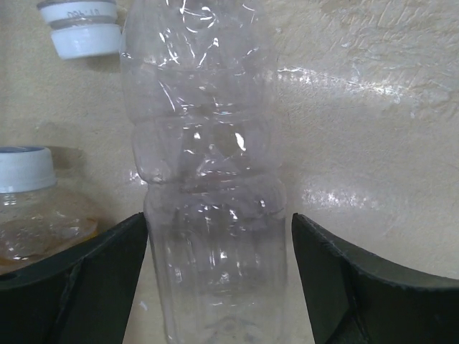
If I want to set a napkin beside the bottle at x=198, y=62 on the side facing the white cap at x=26, y=166, which side of the bottle at x=198, y=62 is that in the image, right or left? -> Left
Printed on a clear overhead transparency and flipped over, which side of the bottle at x=198, y=62 would the white cap at x=26, y=166 show up on, left or right? -> Right
